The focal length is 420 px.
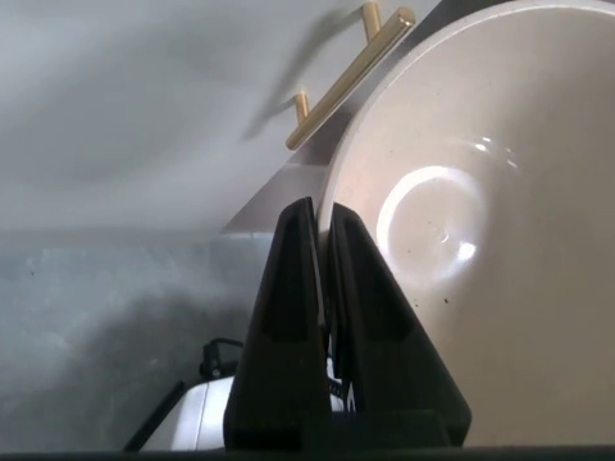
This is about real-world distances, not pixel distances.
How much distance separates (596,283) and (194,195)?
1.297ft

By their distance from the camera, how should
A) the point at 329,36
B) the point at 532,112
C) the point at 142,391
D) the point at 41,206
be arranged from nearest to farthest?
the point at 532,112 → the point at 329,36 → the point at 41,206 → the point at 142,391

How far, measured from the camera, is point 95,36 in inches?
7.89

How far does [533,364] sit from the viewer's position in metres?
0.160

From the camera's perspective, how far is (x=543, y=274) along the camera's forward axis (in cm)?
17.1

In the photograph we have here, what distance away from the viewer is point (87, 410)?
2.245 feet

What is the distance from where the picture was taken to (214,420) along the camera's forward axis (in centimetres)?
55.2

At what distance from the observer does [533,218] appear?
0.173m

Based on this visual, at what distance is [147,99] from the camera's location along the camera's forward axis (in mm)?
264

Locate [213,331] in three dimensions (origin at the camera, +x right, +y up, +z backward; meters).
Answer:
(-0.188, -0.198, -0.814)

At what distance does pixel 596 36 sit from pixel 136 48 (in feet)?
0.654

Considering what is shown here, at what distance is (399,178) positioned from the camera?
0.540 feet

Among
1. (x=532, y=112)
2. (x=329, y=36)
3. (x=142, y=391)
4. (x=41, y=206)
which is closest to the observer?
(x=532, y=112)

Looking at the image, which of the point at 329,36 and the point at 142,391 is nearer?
the point at 329,36

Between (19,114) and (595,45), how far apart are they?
0.979 feet

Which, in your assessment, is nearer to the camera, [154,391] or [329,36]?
[329,36]

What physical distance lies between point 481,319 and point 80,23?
0.733ft

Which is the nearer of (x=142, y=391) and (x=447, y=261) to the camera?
(x=447, y=261)

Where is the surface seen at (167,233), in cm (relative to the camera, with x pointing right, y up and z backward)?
(-21.6, -0.4, -63.0)

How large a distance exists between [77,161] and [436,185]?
0.300 meters

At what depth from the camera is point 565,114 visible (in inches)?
5.98

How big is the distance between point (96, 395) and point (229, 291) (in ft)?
0.987

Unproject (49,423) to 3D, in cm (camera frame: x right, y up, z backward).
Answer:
(-42.4, -31.7, -65.4)
